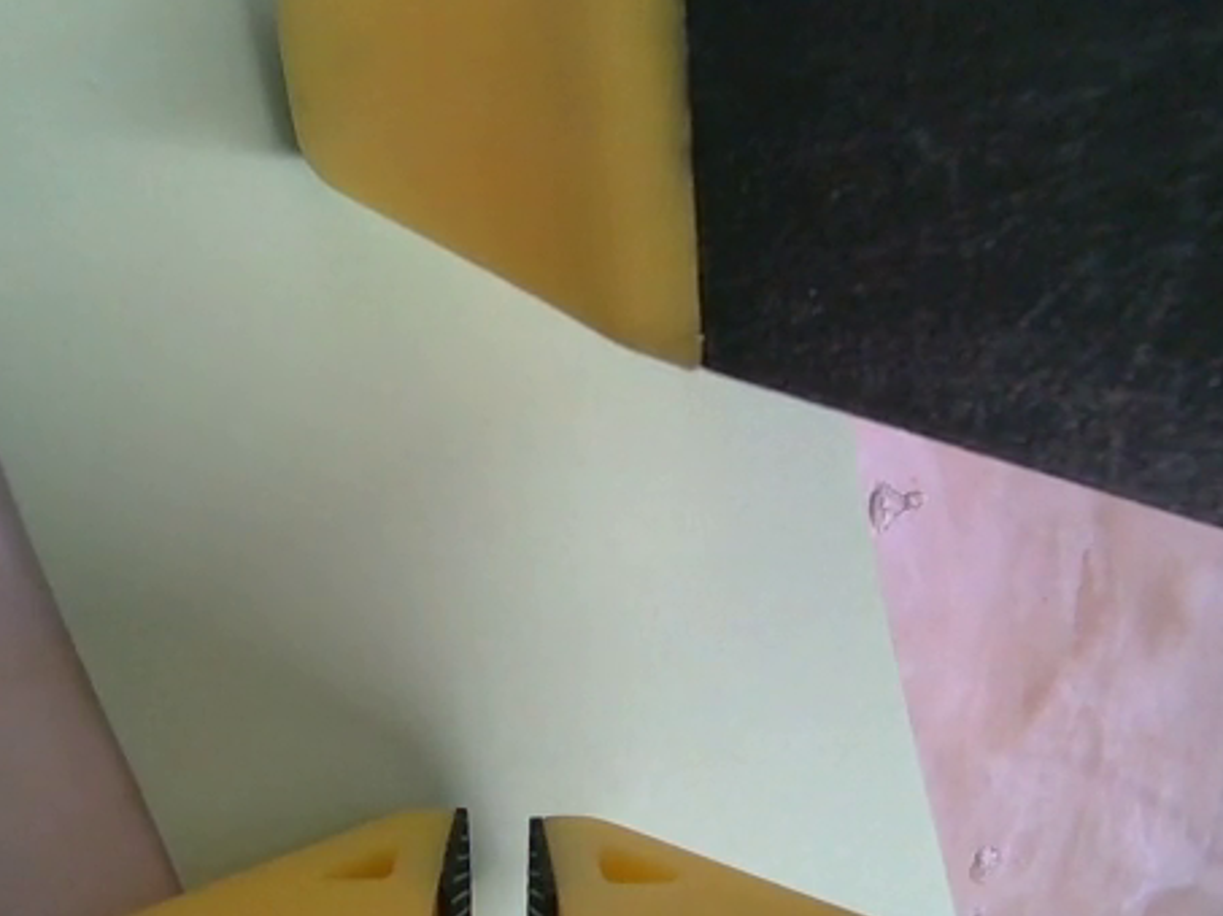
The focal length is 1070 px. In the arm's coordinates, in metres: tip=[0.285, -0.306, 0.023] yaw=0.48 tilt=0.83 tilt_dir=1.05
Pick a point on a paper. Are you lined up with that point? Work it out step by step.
Paper: pixel (387, 541)
Going straight down, the gripper lands at: (454, 843)
Offset right in the image ≈ -0.008 m
Offset up in the image ≈ 0.029 m
Image right, in the arm's axes = (cos(yaw), sin(yaw)) = (cos(0.48), sin(0.48)) = (0.887, 0.462)
Image up, in the arm's axes = (-sin(yaw), cos(yaw)) = (-0.462, 0.887)
Move = offset right * image right + offset up * image up = -0.008 * (0.887, 0.462) + 0.029 * (-0.462, 0.887) = (-0.020, 0.022) m
Target = tip + move = (0.285, -0.306) + (-0.020, 0.022) = (0.265, -0.284) m
Distance to move = sqrt((-0.020)^2 + 0.022^2) = 0.030 m
Lined up (within 0.02 m)? 0.030 >= 0.02, so no
